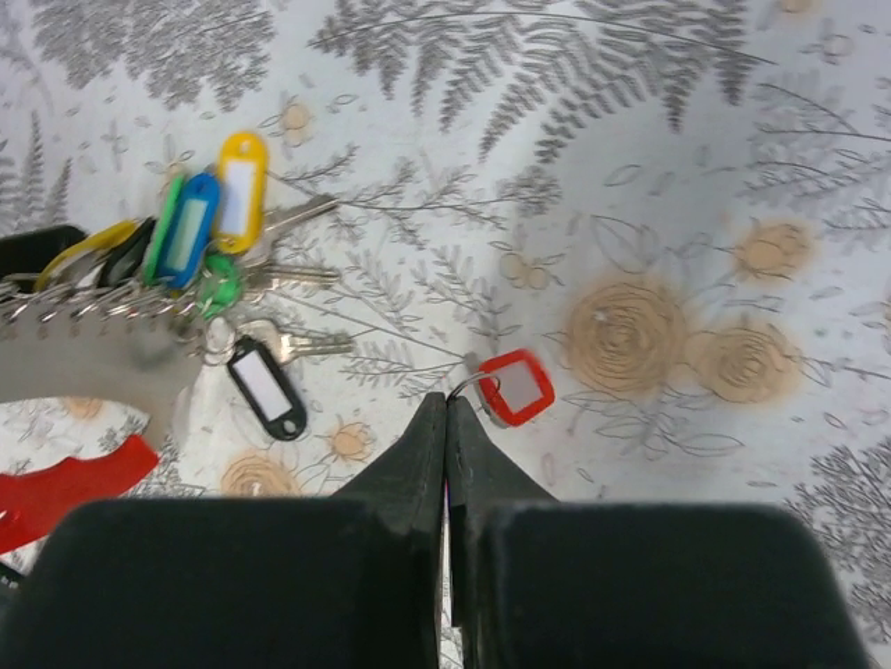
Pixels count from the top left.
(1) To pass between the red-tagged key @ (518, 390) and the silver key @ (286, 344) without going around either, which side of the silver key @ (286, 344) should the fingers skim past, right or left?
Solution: right
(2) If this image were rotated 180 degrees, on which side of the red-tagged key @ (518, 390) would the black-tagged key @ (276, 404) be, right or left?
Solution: right
